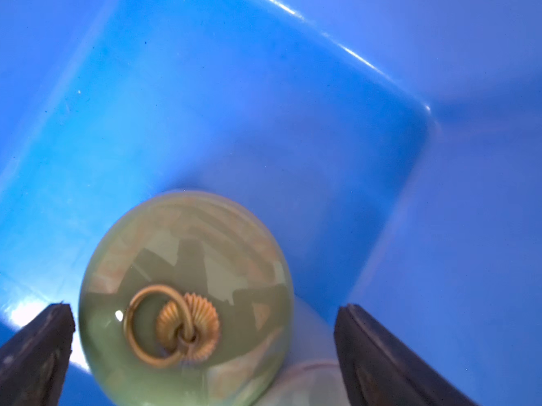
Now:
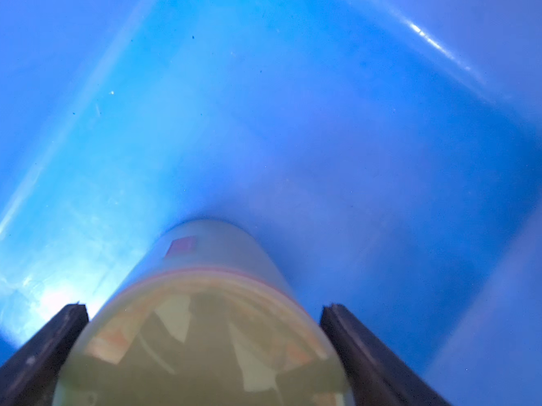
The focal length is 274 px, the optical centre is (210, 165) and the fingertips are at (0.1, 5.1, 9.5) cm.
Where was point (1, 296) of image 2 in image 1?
out of view
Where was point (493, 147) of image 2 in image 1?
[384, 116]
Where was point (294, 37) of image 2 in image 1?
[229, 39]
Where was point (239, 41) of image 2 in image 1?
[184, 44]
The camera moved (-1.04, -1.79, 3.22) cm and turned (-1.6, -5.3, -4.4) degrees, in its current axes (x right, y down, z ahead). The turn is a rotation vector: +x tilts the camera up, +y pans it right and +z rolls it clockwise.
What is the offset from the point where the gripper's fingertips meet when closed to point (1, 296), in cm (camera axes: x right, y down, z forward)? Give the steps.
In image 1: out of view, so can't triangulate
Depth by eye ≈ 15.7 cm
Right of the camera ≈ -12.0 cm
Down from the camera ≈ 7.0 cm
Offset = (right, down, depth) - fingertips = (-12.0, 7.0, 15.7) - (0.1, 5.1, 9.5) = (-12.1, 1.9, 6.2) cm
If I closed now, would that point be between the fingertips? no
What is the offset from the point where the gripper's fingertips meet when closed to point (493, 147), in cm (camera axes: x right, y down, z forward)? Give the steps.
In image 1: (384, 116)
Lens distortion: small
With the camera's turn undone = (384, 116) rotated by (1.6, 5.3, 4.4) degrees = (427, 120)
Disparity in x = 427 - 493 = -66 px
Pixels from centre = 427 - 210 = 217 px
Depth = (focal length · move right - pixels from centre · move ahead) / disparity = (274 · (-1.04) - 217 · 3.22) / (-66) = (-284.96 - 698.74) / (-66) = -983.7 / (-66) = 14.9 cm
Right of the camera = (x - centre x) · depth / focal length = (493 - 210) · 14.9 / 274 = 15.4 cm
Down from the camera = (y - centre y) · depth / focal length = (147 - 165) · 14.9 / 274 = -1.0 cm
Offset = (right, down, depth) - fingertips = (15.4, -1.0, 14.9) - (0.1, 5.1, 9.5) = (15.3, -6.1, 5.4) cm
If I closed now, would that point be between the fingertips? no
